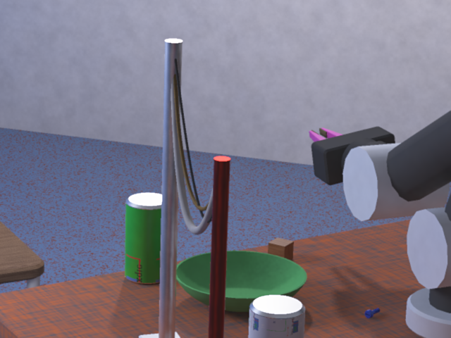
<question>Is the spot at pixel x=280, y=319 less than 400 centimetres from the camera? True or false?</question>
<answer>True.</answer>
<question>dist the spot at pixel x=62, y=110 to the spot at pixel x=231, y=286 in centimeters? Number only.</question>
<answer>365</answer>
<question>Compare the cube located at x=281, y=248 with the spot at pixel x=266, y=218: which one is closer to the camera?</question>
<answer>cube located at x=281, y=248</answer>
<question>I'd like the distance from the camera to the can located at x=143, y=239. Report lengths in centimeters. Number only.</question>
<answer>205</answer>
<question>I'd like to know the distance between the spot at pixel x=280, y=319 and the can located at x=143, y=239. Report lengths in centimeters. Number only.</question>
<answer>43</answer>
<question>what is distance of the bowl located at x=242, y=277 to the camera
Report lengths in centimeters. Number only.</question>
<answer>209</answer>
